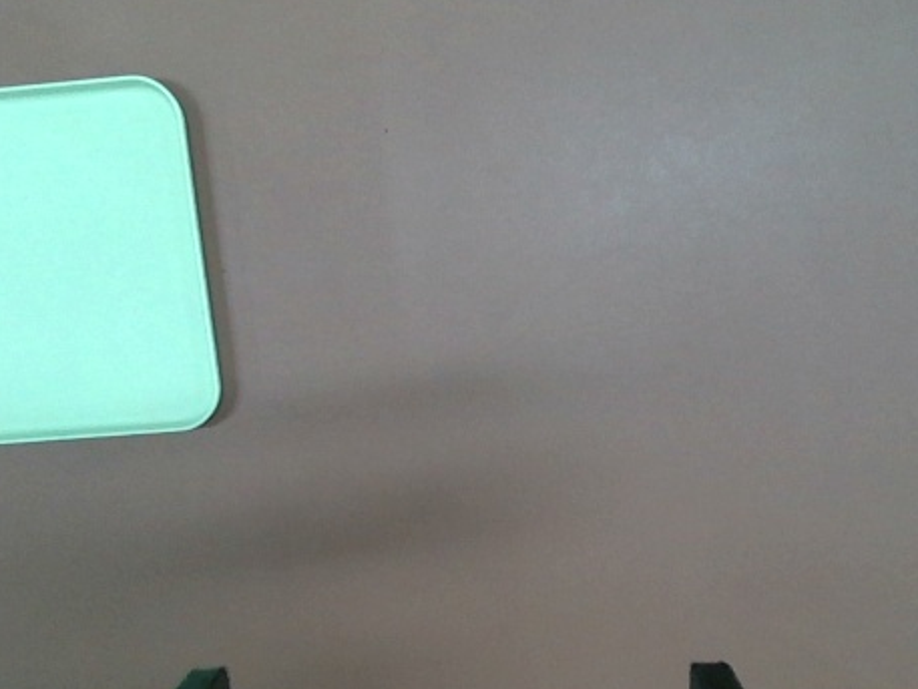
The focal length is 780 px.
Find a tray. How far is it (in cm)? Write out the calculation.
Location: (37, 294)
Edge pixels: (18, 86), (44, 439)
Span in pixels = √((44 − 18)² + (439 − 86)²) = 354 px
True span ≈ 26.8 cm
Distance from the camera = focal length × true span / span in pixels = 780 × 26.8 / 354 = 59.1 cm
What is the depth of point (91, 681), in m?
0.65
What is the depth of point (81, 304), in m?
0.60
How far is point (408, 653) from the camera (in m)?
0.64
